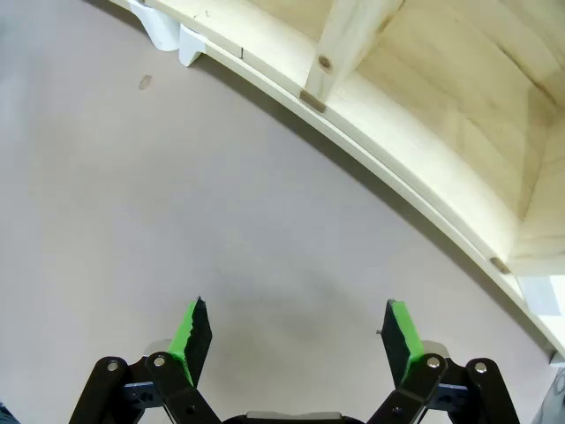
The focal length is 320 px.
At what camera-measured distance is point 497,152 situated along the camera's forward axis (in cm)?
21.7

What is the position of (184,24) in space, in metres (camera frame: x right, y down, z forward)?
(-0.079, -0.157, 0.214)

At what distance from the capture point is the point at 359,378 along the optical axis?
9.70 inches

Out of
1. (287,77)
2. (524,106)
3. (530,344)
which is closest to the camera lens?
(287,77)

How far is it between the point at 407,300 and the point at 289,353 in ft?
0.369

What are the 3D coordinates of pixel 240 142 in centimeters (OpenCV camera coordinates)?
(-3.6, -6.6, 26.5)

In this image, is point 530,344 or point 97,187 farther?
point 530,344

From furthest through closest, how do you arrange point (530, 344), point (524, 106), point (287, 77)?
point (530, 344) → point (524, 106) → point (287, 77)

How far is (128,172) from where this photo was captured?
25.0cm

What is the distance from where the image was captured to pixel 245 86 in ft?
0.896

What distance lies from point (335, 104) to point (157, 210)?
0.530ft

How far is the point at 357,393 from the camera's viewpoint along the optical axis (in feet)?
0.801

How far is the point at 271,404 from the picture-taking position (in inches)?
9.27

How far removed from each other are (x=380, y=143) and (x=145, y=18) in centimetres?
23.8

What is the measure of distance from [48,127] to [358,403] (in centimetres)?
39.2

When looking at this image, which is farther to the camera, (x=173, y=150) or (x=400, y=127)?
(x=173, y=150)

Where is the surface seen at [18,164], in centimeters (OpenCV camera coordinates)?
(-26.5, -5.6, 23.8)

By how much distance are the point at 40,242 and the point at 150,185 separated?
0.402 ft

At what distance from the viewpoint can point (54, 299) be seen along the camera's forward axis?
0.740 feet

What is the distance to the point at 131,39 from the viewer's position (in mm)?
269

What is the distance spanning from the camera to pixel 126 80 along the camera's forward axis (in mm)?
262

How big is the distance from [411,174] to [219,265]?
0.525 feet

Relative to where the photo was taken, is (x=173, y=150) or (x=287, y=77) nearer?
(x=287, y=77)
